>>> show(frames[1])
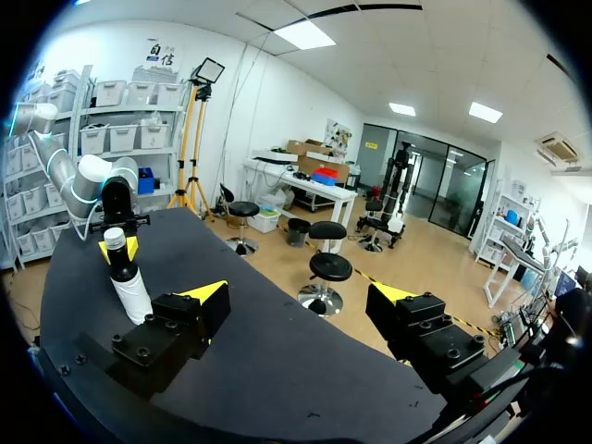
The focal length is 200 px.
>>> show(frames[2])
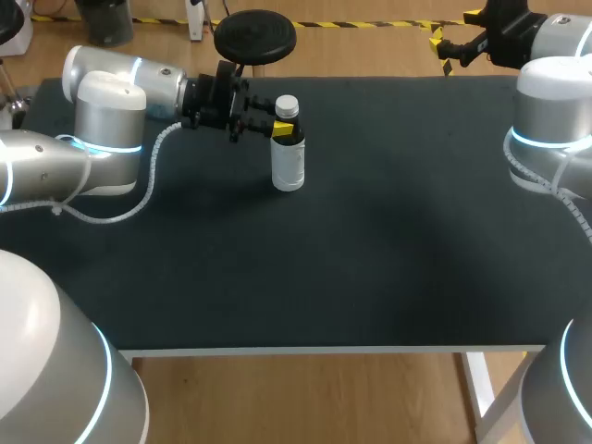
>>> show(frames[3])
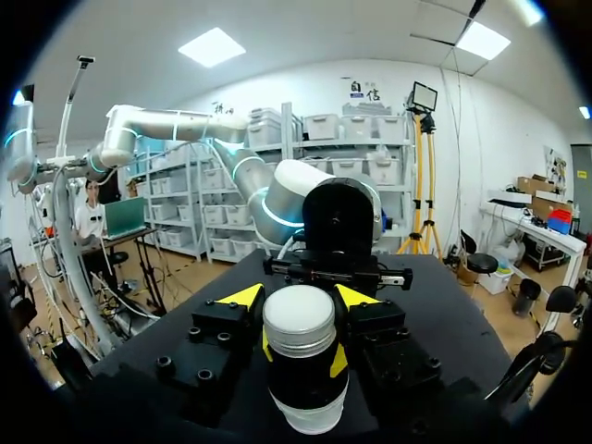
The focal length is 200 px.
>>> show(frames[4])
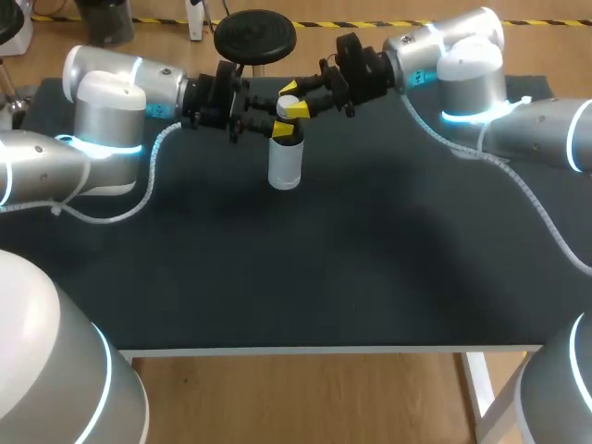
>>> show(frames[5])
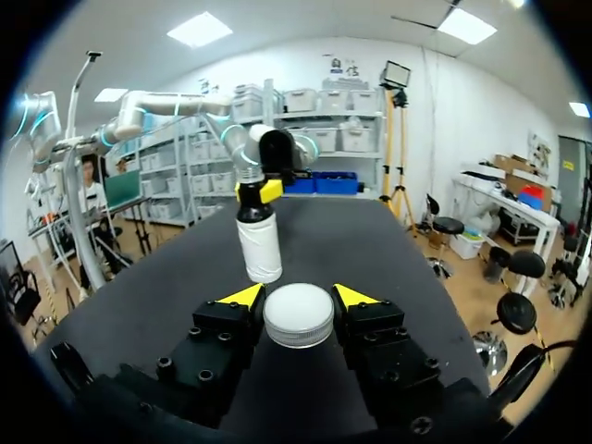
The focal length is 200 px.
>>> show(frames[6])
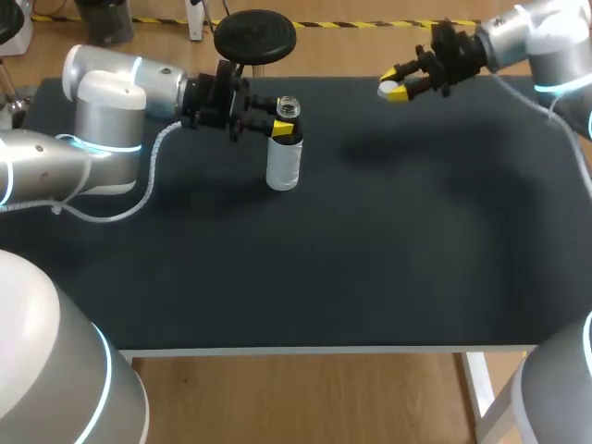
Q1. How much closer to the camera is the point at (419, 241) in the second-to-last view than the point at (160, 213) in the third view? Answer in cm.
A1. 42cm

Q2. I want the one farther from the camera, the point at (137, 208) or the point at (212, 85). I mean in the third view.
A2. The point at (212, 85)

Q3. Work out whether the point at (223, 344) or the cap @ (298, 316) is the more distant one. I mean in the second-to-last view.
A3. The cap @ (298, 316)

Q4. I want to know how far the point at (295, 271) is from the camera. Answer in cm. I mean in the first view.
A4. 180cm

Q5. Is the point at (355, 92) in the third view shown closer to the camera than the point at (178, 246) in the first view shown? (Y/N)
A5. N

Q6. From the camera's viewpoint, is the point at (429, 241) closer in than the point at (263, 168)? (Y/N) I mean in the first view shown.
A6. N

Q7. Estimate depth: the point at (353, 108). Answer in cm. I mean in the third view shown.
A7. 197cm

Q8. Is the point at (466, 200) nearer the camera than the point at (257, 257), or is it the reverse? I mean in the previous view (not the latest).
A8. The point at (257, 257)

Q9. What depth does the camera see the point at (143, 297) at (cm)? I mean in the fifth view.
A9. 27cm

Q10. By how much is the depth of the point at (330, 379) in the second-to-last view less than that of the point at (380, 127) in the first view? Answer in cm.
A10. 452cm

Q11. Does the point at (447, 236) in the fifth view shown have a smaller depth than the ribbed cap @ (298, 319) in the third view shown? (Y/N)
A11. N

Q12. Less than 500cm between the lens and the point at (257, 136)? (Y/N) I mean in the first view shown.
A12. Y

